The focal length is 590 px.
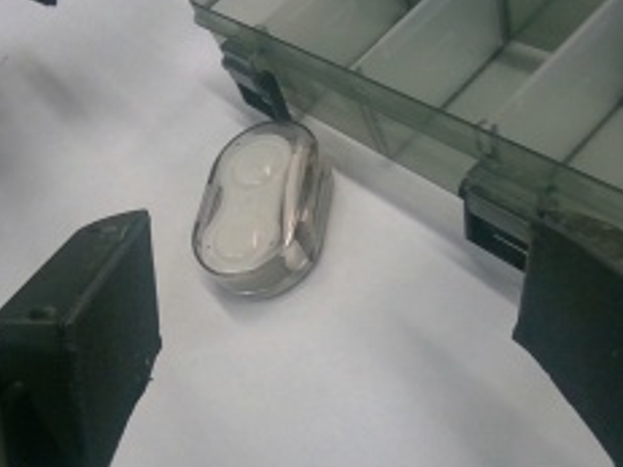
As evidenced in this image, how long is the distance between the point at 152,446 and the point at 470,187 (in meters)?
0.120

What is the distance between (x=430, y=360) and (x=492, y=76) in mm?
106

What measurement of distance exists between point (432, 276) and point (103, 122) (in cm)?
18.8

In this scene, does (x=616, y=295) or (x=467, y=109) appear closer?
(x=616, y=295)

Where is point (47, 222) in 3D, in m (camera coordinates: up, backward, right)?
(0.005, -0.257, -0.117)

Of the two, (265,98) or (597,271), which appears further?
(265,98)

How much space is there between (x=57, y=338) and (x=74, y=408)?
0.036 feet

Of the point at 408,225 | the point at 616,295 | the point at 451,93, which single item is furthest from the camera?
the point at 451,93

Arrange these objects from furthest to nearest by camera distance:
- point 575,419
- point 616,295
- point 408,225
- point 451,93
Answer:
point 451,93 → point 408,225 → point 575,419 → point 616,295

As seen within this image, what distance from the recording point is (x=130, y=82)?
29.6 centimetres

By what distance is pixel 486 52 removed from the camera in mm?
208

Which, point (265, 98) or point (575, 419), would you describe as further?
point (265, 98)

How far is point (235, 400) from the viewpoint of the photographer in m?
0.173

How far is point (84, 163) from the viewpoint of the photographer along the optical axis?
0.272 meters

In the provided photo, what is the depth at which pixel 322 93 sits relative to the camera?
196 mm

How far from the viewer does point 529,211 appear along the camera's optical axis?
13.8 centimetres

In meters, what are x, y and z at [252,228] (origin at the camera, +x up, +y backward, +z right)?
(0.002, -0.186, -0.019)

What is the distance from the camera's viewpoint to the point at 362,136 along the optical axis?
0.659 ft

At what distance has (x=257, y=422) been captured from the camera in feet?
0.546

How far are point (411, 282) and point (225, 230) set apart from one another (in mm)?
61

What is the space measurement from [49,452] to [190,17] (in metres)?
0.278

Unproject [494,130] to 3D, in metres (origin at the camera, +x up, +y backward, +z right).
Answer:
(0.024, -0.141, 0.043)

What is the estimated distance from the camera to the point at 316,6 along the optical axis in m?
0.213
